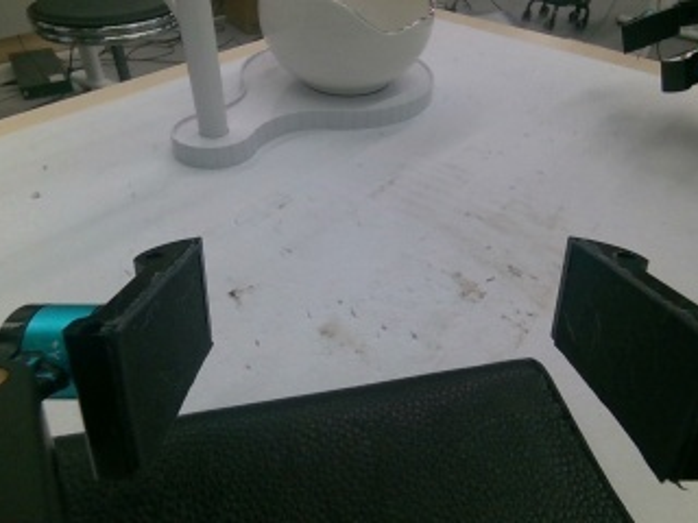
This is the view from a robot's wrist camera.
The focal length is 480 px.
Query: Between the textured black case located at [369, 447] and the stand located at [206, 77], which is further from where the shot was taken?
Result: stand
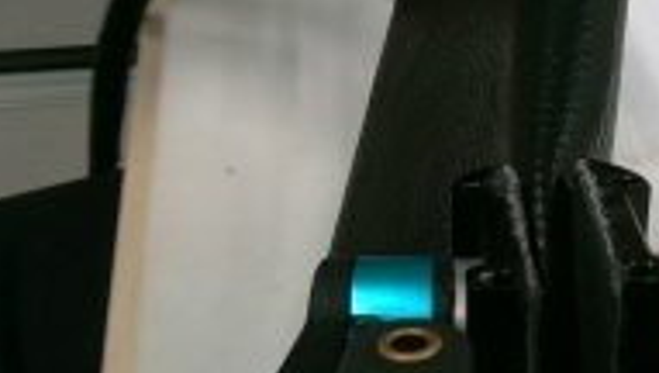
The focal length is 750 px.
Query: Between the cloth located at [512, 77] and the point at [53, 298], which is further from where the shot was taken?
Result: point at [53, 298]
